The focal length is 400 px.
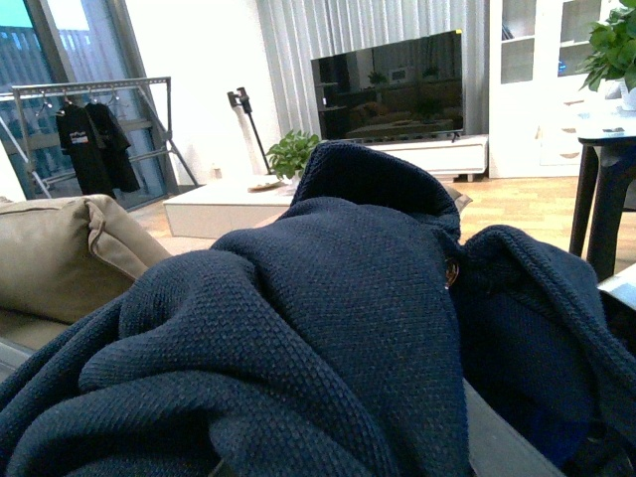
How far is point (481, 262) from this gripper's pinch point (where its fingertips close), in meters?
0.035

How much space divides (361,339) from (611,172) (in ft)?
4.687

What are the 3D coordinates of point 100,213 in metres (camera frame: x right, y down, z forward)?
(-0.243, -0.035, 0.442)

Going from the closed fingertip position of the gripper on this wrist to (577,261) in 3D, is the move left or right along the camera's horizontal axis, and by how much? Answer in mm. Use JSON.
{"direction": "right", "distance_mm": 54}

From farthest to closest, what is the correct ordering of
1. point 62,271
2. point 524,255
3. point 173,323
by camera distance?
point 62,271 > point 524,255 > point 173,323

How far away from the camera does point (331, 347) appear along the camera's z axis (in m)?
0.061

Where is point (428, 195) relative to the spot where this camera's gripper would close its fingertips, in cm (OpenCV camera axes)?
(2.1, -3.2, 0.9)

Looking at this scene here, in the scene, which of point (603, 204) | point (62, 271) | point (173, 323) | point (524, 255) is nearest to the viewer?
point (173, 323)

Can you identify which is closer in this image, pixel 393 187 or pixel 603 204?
pixel 393 187

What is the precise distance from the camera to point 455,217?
113mm

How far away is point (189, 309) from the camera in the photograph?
6.1 centimetres

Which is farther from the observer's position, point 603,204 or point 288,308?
point 603,204

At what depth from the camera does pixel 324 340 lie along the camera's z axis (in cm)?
6.1

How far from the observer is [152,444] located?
2.37 inches

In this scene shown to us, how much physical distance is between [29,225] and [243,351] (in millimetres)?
529

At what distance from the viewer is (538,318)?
9.4 cm

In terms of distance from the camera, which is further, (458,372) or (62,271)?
(62,271)

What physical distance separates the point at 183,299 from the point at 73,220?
0.456 metres

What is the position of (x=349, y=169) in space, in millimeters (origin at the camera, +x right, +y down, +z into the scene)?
(8, -20, 106)

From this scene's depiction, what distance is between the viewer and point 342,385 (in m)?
0.057

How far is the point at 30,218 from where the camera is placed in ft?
1.546

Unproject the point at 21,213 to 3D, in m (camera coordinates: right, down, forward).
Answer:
(-0.365, -0.038, 0.483)

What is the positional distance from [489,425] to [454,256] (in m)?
0.048

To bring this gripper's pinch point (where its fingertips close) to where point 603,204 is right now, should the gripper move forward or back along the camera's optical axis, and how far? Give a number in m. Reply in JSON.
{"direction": "forward", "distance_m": 1.126}

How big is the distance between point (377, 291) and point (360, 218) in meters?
0.018

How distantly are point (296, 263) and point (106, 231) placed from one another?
1.455 ft

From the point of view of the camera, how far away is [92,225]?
43.7 centimetres
